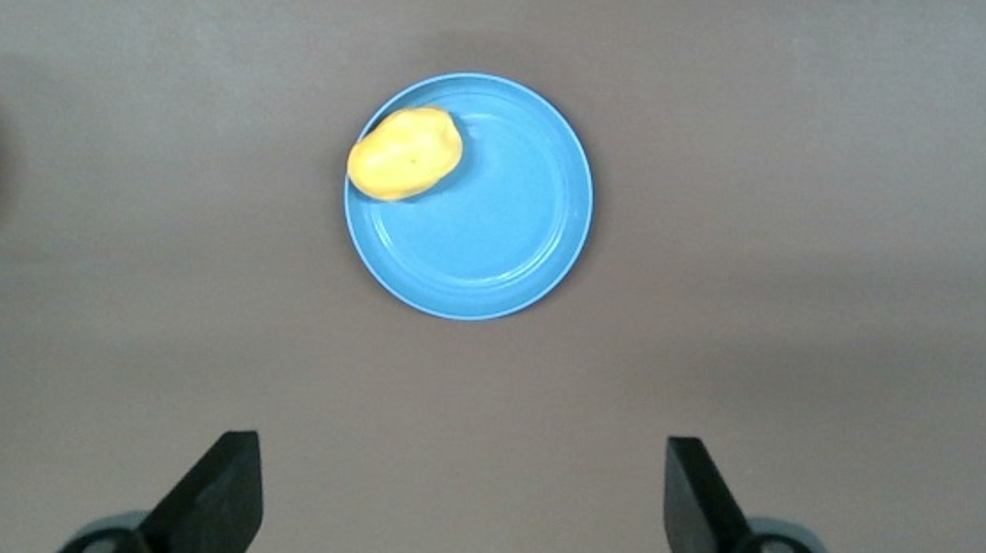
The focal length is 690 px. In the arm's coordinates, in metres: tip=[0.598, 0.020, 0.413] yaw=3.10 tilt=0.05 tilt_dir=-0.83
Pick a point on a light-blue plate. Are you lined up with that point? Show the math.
Light-blue plate: pixel (472, 249)
Where the gripper would land: (516, 233)
Error right in the image ≈ -0.037 m
Error up in the image ≈ -0.014 m
Image right, in the arm's axes = (cos(yaw), sin(yaw)) = (cos(3.10), sin(3.10)) = (-0.999, 0.042)
Image up, in the arm's axes = (-sin(yaw), cos(yaw)) = (-0.042, -0.999)
Move = error right * image right + error up * image up = -0.037 * (-0.999, 0.042) + (-0.014) * (-0.042, -0.999) = (0.038, 0.012) m
New position = tip + move = (0.598, 0.020) + (0.038, 0.012) = (0.636, 0.032) m
Length of the move = sqrt(0.038^2 + 0.012^2) = 0.040 m
Lined up (within 0.02 m)? 0.040 >= 0.02, so no
